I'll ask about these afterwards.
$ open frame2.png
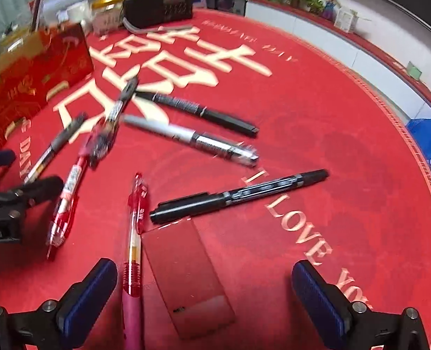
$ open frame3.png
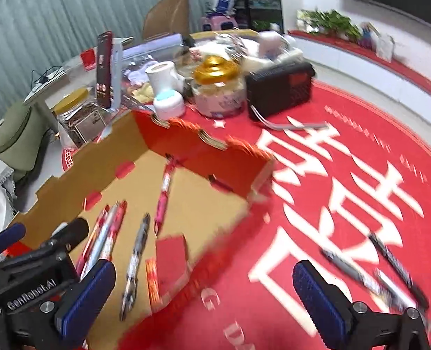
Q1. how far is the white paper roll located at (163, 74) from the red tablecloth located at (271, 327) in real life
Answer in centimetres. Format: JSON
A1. {"result_cm": 46.9}

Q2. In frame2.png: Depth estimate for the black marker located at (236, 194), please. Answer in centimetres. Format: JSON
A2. {"result_cm": 14.5}

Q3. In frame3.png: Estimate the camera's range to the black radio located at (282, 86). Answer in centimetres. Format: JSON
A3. {"result_cm": 36.0}

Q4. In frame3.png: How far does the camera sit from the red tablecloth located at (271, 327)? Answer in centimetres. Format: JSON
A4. {"result_cm": 16.8}

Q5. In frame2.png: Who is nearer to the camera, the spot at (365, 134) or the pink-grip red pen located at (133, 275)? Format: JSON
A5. {"result": "pink-grip red pen located at (133, 275)"}

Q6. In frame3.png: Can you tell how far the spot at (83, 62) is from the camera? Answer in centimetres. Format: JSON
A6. {"result_cm": 46.9}

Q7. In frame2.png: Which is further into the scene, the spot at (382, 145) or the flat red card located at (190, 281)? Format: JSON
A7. {"result": "spot at (382, 145)"}

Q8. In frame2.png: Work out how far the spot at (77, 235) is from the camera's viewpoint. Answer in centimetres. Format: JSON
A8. {"result_cm": 12.9}

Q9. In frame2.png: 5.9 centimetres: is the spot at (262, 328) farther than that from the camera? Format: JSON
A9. {"result": true}

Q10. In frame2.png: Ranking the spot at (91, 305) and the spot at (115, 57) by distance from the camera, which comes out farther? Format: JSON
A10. {"result": "spot at (115, 57)"}

